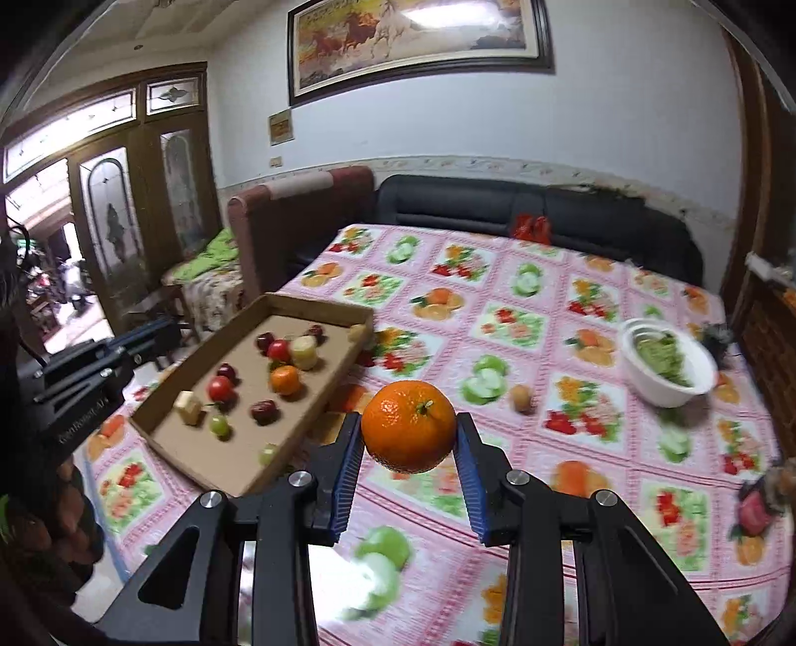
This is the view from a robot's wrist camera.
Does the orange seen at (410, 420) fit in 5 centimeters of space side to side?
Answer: yes
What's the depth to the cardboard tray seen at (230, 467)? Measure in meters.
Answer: The cardboard tray seen at (230, 467) sits about 0.241 meters away.
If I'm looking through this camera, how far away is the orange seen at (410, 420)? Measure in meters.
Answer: The depth is 0.102 meters.
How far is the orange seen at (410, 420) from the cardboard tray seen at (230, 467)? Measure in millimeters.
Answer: roughly 239 millimeters
